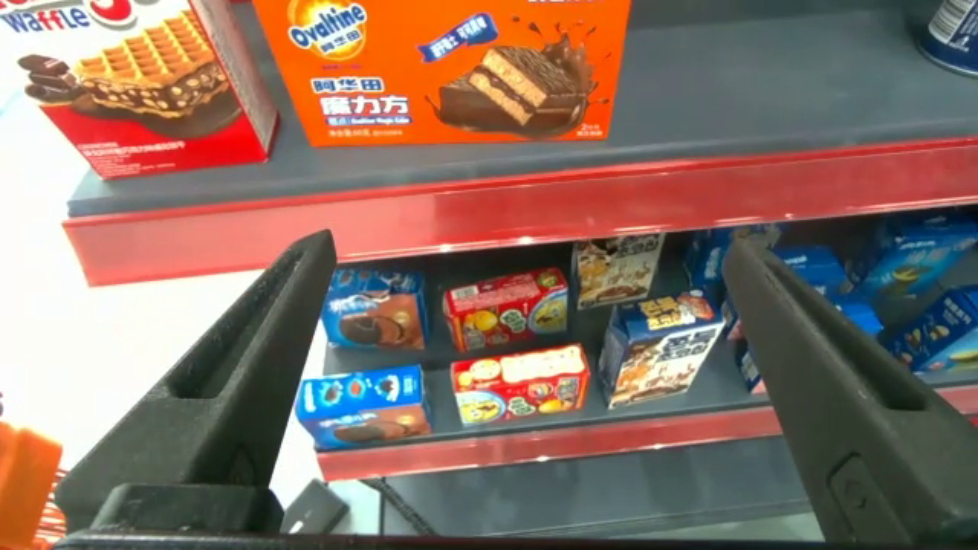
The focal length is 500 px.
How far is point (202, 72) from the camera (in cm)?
23.8
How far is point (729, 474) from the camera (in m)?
0.951
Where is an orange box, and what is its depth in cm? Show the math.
Pixel: (443, 69)
Endpoints: (281, 73), (618, 73)
Size in pixels = 618 − 281 = 337 px
Actual size ≈ 16.8 cm
Depth = focal length × actual size ÷ size in pixels = 500 × 16.8 ÷ 337 = 24.9 cm
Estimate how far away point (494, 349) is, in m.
0.656
